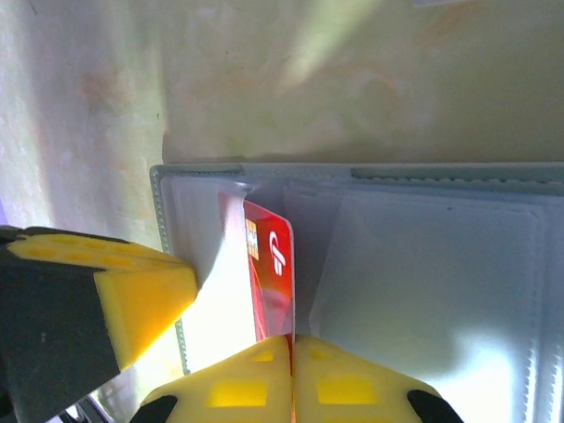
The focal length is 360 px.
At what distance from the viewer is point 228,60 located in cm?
11.3

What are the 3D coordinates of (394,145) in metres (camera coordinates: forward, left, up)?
(0.083, -0.026, 0.015)

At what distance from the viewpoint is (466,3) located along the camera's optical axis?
6.6 centimetres

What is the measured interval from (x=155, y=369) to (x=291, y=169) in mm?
193

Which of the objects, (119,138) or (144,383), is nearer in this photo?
(119,138)

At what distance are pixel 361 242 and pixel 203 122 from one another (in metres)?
0.073

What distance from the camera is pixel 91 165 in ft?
0.704

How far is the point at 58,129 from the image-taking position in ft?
0.779

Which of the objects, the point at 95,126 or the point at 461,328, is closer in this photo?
the point at 461,328

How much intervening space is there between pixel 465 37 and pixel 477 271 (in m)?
0.046

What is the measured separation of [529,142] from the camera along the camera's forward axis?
6.5 centimetres

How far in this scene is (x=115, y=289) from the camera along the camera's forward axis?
0.382 ft

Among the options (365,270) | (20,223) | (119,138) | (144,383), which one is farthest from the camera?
(20,223)

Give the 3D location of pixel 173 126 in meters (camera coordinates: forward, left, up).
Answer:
(0.144, 0.043, 0.033)

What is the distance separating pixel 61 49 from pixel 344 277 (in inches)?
7.92

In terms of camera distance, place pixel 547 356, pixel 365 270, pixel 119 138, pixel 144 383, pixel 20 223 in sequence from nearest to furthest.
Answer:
pixel 547 356
pixel 365 270
pixel 119 138
pixel 144 383
pixel 20 223

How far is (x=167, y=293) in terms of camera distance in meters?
0.135

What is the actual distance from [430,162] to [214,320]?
11.6 cm

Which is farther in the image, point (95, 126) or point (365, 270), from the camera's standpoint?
point (95, 126)

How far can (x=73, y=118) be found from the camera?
0.214 meters

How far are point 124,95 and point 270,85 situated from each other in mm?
92

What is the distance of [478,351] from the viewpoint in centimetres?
7.7

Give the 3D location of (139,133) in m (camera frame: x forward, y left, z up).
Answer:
(0.164, 0.065, 0.035)
